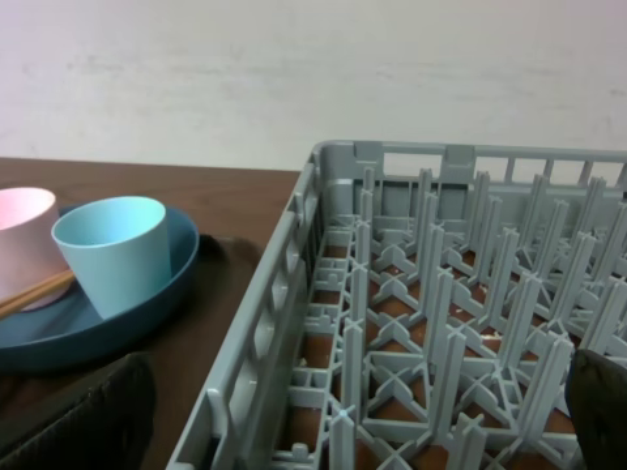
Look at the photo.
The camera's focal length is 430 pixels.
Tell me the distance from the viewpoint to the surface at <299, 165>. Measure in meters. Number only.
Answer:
0.618
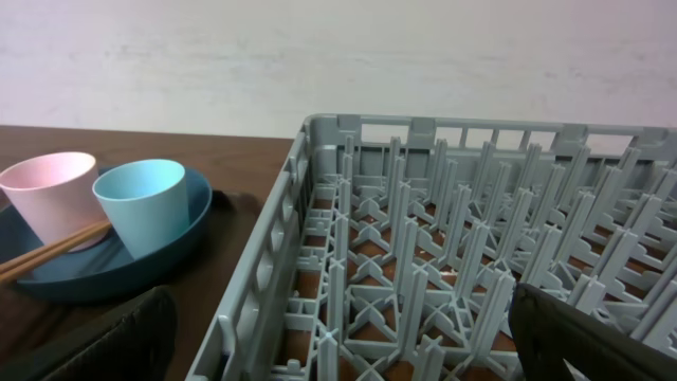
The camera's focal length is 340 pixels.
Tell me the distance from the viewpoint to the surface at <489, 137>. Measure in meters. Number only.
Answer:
0.498
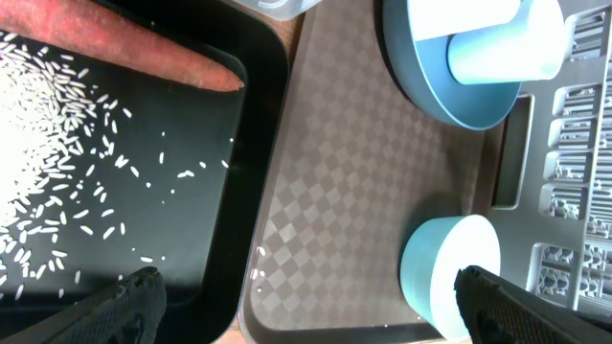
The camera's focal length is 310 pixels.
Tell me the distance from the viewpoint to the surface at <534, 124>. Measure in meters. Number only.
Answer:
0.381
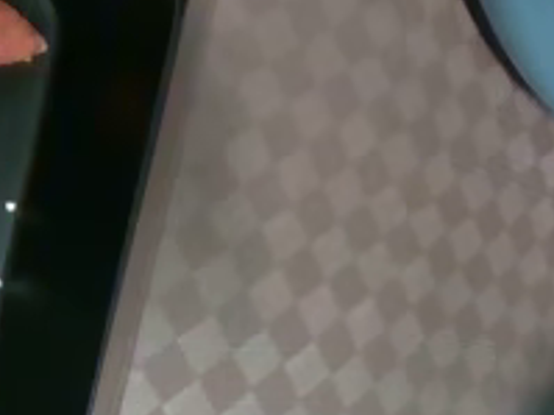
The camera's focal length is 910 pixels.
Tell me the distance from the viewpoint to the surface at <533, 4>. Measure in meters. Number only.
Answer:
0.268
